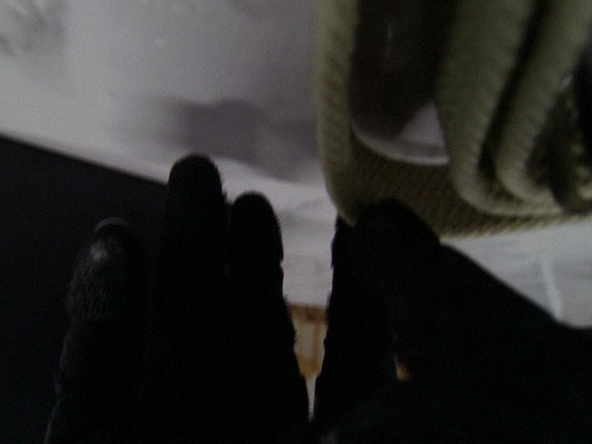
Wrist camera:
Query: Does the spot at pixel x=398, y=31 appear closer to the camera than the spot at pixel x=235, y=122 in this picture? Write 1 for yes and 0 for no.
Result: 1
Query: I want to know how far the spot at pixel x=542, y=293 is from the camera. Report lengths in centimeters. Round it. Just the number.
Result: 42
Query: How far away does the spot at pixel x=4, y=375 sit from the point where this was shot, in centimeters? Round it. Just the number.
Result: 10
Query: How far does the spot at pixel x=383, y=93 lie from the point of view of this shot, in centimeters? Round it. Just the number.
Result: 10
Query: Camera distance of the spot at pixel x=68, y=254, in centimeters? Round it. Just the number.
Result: 12
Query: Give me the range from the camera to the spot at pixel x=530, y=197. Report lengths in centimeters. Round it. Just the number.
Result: 11
